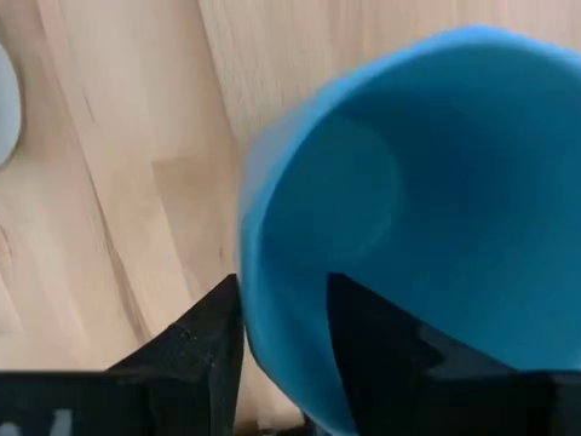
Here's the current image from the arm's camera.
Tell me how far it is between pixel (78, 268) and pixel (144, 227). [mm] Roughly is fine. Approx. 64 mm
Tell me how far it is between pixel (107, 253) and pixel (289, 36). [mm] Roughly is fine. Approx. 220 mm
Tell me how far it is between pixel (67, 187) and pixel (49, 297). [mm] Roughly is fine. Approx. 93 mm
Looking at this photo, what's the depth of pixel (107, 253), in mm? Roughly is fine. Approx. 304 mm
Between pixel (389, 411) and pixel (289, 36), what's closest to the camera? Pixel (389, 411)
So how far away from us is pixel (67, 187) in this picture, in mm? Roughly is fine. Approx. 286 mm
is pixel (144, 227) further away than 200 mm from cam
(Y/N) Y
What's the camera's distance to pixel (78, 268), in mm? Roughly is fine. Approx. 301 mm
